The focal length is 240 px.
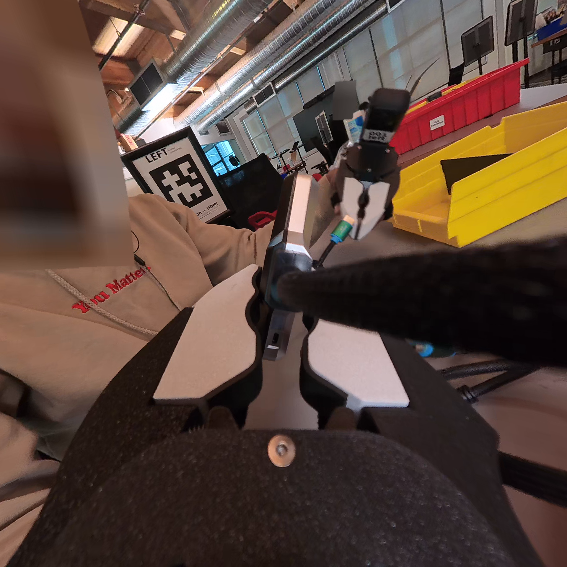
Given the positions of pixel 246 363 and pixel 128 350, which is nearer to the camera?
pixel 246 363

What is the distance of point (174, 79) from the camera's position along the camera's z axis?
347.7cm

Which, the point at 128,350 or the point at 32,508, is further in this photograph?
the point at 128,350

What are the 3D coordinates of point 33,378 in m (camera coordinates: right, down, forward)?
(-0.261, 0.099, 0.249)

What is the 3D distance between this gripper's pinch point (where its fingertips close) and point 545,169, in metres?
0.417

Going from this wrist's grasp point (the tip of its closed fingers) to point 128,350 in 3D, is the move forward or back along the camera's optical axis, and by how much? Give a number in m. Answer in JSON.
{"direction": "forward", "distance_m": 0.165}

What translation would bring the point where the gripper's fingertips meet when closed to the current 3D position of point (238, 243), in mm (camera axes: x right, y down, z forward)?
(-95, -77, 367)

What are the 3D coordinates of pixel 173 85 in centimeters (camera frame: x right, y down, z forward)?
(-164.6, -295.0, 354.9)

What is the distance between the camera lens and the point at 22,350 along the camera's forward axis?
248 mm

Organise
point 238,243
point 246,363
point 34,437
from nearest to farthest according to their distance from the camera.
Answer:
point 246,363, point 34,437, point 238,243

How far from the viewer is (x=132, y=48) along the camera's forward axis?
3.620m

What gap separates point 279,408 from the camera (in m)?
0.267

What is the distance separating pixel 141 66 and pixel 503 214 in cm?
578.9

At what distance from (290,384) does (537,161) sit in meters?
0.429

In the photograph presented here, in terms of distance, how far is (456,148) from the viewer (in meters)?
0.486

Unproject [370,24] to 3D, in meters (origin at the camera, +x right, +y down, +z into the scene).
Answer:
(1.819, -5.407, 4.958)

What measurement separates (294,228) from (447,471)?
0.289 feet

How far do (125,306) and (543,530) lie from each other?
43.4cm

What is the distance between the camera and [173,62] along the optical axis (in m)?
3.300

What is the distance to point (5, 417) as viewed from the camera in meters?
0.228

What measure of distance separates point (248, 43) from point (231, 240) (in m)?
6.069

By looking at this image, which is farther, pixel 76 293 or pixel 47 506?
pixel 76 293

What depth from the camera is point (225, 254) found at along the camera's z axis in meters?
0.498

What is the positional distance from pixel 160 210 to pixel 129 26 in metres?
3.672

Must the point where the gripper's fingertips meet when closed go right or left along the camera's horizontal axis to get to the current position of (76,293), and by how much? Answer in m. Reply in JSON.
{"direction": "left", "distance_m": 0.262}

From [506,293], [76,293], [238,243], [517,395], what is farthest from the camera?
[238,243]

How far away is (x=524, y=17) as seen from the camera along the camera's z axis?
2.209 m
